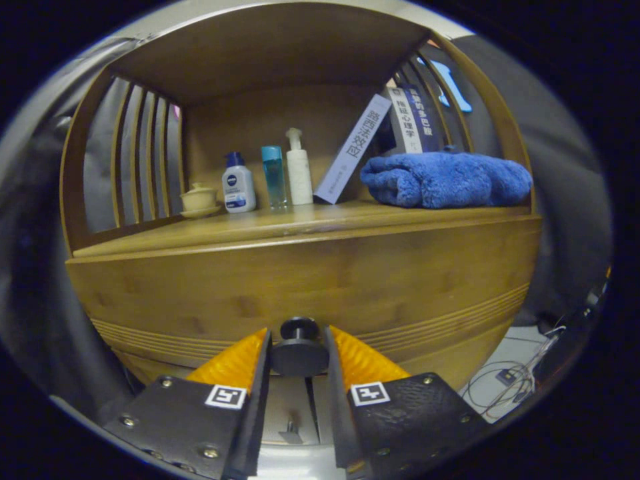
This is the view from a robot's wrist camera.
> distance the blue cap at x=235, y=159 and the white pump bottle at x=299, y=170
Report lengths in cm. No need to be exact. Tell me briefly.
~13 centimeters
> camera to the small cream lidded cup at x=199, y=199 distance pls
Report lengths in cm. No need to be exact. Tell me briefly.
37 centimeters from the camera.
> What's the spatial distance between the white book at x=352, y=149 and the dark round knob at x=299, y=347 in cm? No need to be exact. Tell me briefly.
About 31 centimeters.
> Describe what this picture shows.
A gripper with black and orange jaws is at a dark round knob in front of a wooden cabinet, whose shelf holds a lidded cup, bottles, books and a fluffy blue cloth.
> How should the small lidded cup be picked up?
Gently, keeping it upright so the lid stays on.
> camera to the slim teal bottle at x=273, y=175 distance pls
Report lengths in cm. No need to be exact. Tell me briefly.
Estimated at 40 centimeters.
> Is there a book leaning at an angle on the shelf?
Yes, one is leaning.
